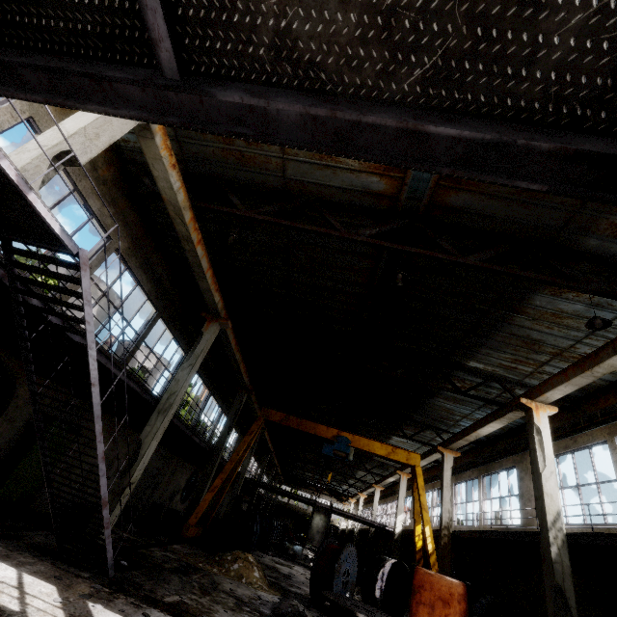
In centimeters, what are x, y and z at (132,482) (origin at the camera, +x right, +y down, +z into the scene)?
(-532, 526, 933)

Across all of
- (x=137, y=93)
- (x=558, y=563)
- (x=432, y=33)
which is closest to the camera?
(x=432, y=33)

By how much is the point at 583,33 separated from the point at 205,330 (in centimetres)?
1229

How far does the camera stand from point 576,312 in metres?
9.52

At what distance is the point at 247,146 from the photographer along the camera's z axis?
830cm

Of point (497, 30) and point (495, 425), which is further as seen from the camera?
point (495, 425)

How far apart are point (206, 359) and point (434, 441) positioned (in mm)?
16887

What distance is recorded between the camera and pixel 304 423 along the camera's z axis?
59.0 ft

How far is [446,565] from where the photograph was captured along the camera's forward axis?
47.4 ft

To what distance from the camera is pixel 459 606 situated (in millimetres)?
4480

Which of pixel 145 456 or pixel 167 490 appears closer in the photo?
pixel 145 456

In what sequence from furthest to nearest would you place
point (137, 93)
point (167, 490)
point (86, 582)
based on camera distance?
point (167, 490) > point (86, 582) > point (137, 93)

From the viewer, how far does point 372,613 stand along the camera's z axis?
24.9ft

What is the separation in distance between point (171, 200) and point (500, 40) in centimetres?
830

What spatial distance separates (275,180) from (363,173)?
8.43 ft

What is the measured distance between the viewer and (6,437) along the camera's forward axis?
831 cm

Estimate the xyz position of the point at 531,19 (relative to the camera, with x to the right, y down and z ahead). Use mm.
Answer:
(961, -1243, 1328)

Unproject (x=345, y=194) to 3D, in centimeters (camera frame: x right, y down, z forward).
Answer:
(104, -321, 868)

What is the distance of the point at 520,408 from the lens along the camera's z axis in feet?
36.5

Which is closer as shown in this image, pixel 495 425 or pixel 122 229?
pixel 122 229

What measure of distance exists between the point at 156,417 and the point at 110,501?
2.45 meters

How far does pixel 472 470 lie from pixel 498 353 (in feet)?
39.5

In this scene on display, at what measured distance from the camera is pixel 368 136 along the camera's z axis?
1.79m
